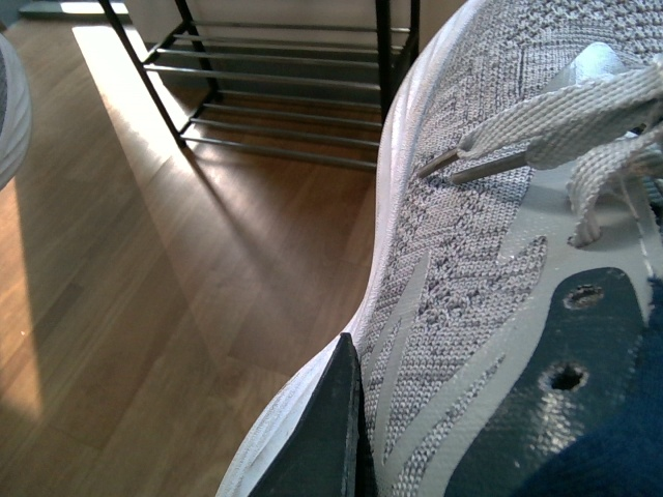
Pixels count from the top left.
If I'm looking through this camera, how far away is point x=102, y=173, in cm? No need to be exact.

99 cm

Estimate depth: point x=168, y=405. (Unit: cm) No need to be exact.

63 cm

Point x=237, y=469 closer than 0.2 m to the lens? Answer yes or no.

yes

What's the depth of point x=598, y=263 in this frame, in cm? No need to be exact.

7 cm

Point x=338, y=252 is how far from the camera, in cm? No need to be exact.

75 cm

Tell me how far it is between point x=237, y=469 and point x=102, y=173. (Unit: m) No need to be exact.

1.07 m

